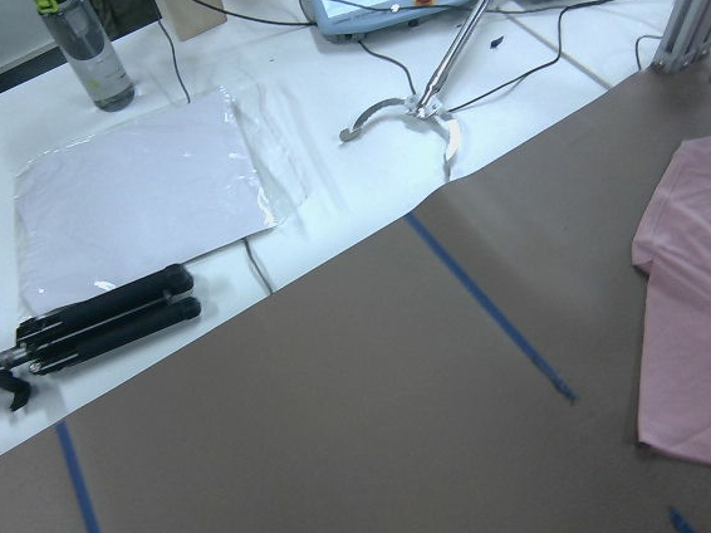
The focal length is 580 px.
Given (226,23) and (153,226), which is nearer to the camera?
(153,226)

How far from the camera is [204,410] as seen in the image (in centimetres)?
54.4

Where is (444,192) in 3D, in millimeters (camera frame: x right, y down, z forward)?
(98, -81, 645)

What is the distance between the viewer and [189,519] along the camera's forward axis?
494 millimetres

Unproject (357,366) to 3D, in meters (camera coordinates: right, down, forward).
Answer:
(0.002, 0.094, 0.551)

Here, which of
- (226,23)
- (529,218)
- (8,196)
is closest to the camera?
(529,218)

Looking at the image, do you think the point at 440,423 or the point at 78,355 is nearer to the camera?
the point at 440,423

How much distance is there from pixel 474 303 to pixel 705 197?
27.1 centimetres

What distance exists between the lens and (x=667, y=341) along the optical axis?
0.532 metres

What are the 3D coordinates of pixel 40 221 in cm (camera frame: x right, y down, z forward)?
(-44.4, -6.3, 81.7)

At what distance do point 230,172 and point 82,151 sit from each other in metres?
0.249

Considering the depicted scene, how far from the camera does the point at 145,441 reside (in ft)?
1.752

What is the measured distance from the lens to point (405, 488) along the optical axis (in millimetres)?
490

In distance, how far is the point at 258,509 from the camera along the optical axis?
1.618 ft

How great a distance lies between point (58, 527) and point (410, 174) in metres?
0.568

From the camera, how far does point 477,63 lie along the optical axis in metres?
0.907

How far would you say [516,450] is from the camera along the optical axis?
1.628 feet

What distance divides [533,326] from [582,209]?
0.494 ft

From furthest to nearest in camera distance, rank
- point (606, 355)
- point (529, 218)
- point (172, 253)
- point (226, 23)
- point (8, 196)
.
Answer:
point (226, 23) > point (8, 196) > point (172, 253) > point (529, 218) > point (606, 355)

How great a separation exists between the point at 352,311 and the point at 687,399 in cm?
30.6

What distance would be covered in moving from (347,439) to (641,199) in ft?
1.287

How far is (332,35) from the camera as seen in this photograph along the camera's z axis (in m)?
0.952

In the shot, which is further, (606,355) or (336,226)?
(336,226)
